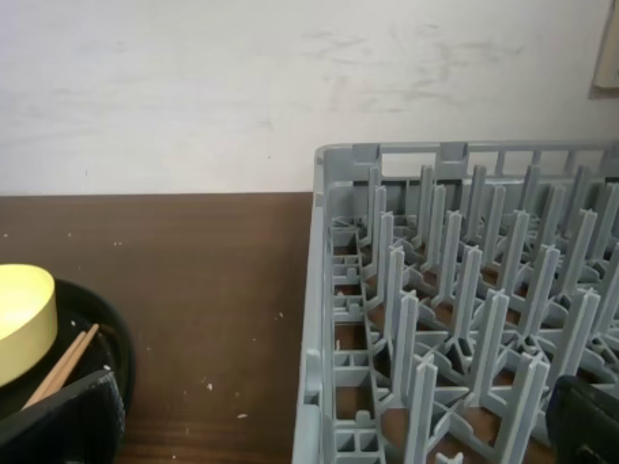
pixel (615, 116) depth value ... 557 mm.
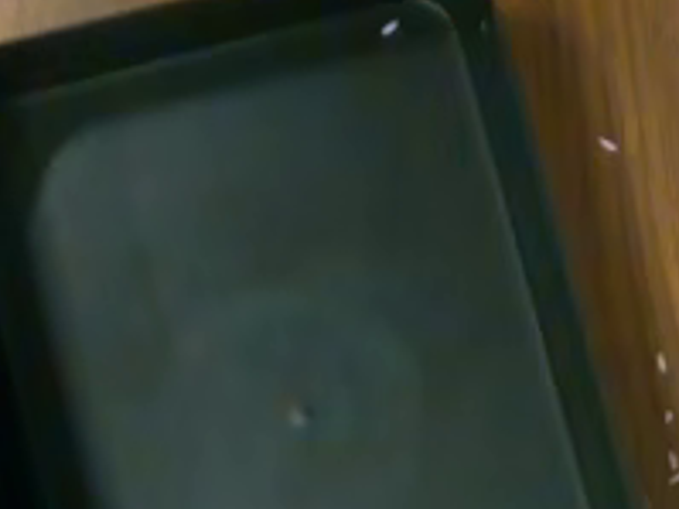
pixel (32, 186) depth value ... 382 mm.
